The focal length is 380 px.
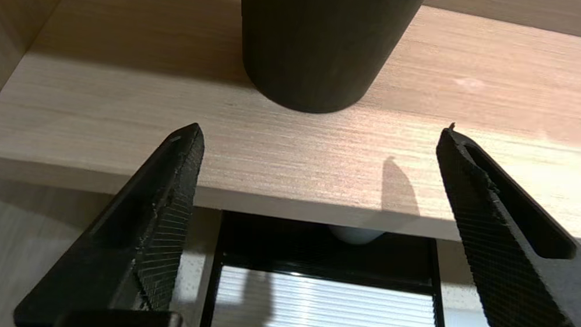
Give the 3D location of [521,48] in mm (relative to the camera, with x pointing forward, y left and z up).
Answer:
(203, -125, 62)

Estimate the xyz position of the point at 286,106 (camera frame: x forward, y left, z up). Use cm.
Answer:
(15.4, 0.2, 2.3)

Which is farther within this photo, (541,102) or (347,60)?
(541,102)

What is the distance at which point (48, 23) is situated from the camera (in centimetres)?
15.9

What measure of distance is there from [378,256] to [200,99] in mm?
274

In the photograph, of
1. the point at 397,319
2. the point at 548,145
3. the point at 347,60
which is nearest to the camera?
the point at 347,60

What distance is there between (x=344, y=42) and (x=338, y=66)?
11 millimetres

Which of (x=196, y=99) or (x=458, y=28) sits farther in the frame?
(x=458, y=28)

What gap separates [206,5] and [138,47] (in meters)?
0.042

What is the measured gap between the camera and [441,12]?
20.9cm

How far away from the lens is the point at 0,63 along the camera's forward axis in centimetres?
13.6

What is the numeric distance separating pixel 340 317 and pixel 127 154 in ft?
0.874

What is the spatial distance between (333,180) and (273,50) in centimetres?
5.2

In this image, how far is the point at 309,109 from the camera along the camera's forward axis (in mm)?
153

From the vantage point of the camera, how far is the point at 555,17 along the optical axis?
208 millimetres

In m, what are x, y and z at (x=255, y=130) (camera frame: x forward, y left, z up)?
(0.147, 0.014, 0.013)

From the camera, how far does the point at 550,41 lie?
211 mm

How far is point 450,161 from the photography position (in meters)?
0.113

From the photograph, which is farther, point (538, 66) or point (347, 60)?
point (538, 66)

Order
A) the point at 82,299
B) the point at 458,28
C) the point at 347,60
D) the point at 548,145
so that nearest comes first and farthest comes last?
the point at 82,299, the point at 347,60, the point at 548,145, the point at 458,28

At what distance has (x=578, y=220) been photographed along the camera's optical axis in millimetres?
148

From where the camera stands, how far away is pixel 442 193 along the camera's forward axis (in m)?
0.145

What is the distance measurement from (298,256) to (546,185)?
23.2cm
